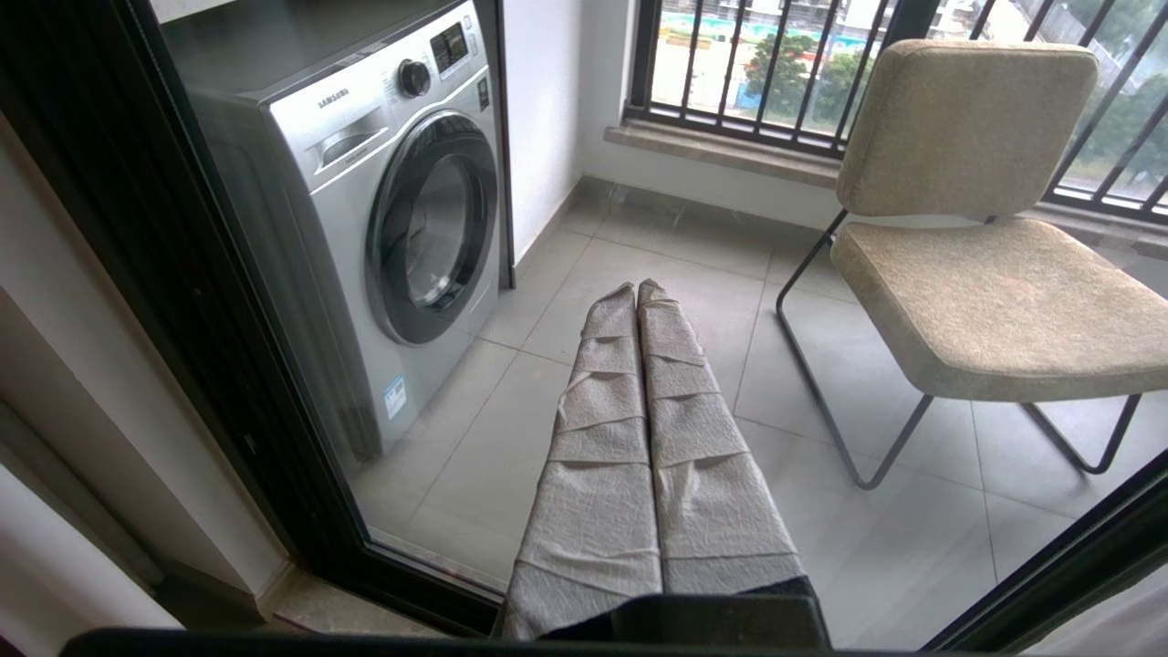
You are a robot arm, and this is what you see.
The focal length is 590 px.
Between the pale cushion located at 971,108 and the washing machine, the one lying at greater depth is the pale cushion.
The real width of the pale cushion located at 971,108 is roughly 0.51m.
Looking through the camera, the stone sill located at 1100,229 is about 1.62m away.
